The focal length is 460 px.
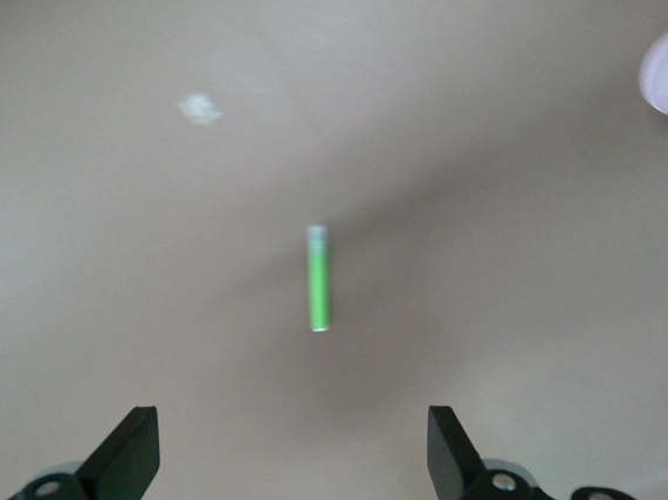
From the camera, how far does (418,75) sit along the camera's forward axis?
458mm

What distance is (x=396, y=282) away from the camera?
0.54 metres

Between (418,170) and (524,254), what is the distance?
15.8cm

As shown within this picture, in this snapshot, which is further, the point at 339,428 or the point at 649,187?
the point at 339,428

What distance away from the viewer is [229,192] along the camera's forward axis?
503mm

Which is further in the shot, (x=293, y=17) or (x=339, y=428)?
(x=339, y=428)

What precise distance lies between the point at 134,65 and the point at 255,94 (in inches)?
4.97

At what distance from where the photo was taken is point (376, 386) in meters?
0.59

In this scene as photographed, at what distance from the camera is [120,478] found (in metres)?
0.12

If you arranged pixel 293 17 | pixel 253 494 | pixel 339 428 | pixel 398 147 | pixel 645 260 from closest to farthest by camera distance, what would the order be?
1. pixel 293 17
2. pixel 398 147
3. pixel 645 260
4. pixel 339 428
5. pixel 253 494

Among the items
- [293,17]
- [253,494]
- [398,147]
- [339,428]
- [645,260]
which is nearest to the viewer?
[293,17]

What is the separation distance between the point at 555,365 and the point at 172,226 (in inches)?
19.40

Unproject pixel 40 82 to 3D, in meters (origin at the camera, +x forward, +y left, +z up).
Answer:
(0.464, 0.307, 0.175)

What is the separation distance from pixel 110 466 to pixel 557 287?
527 mm

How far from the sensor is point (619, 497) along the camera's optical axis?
97 mm

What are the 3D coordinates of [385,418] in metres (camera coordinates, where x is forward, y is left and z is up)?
(0.603, -0.068, -0.221)

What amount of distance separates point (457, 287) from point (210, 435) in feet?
1.27

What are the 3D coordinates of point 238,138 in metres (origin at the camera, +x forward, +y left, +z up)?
(0.482, 0.102, 0.119)

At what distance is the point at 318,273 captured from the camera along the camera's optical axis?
52.3 centimetres

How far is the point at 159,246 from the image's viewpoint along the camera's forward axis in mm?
526

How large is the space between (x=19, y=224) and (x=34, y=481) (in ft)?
1.69

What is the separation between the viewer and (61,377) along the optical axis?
0.59 metres

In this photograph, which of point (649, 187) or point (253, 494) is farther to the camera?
point (253, 494)
